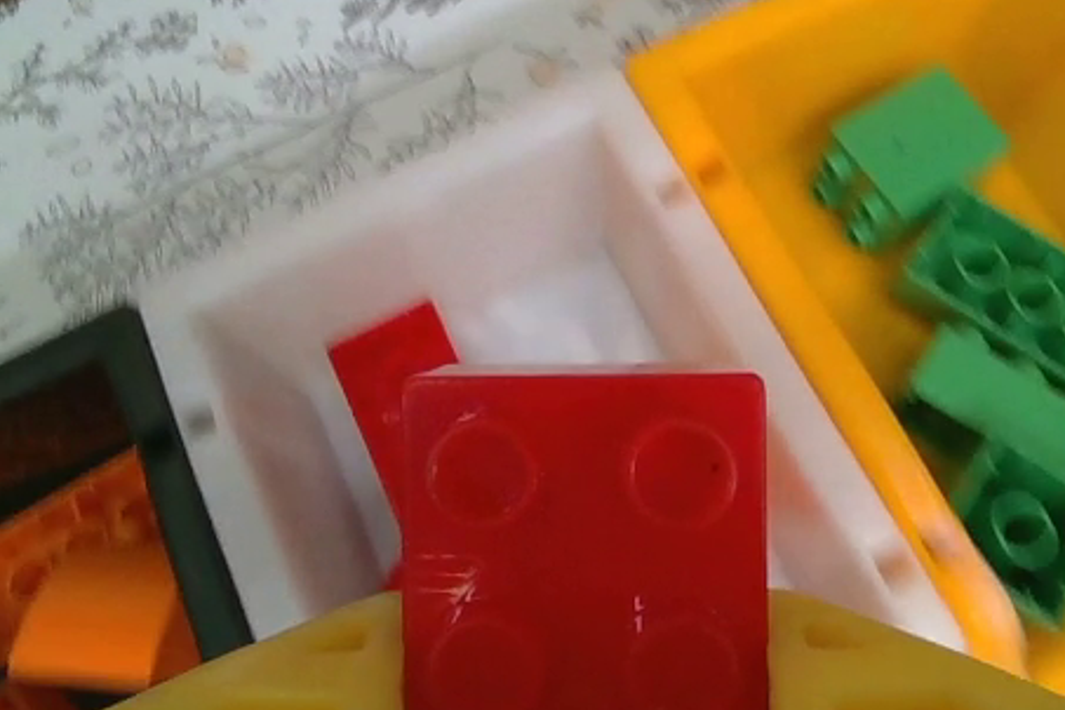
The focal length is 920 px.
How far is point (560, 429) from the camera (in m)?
0.07
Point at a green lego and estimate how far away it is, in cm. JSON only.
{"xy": [913, 144], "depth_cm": 24.7}
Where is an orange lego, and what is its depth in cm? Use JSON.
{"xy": [102, 626], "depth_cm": 19.3}
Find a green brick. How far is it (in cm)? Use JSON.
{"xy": [979, 391], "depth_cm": 22.4}
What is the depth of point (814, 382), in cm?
18.4
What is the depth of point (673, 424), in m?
0.07
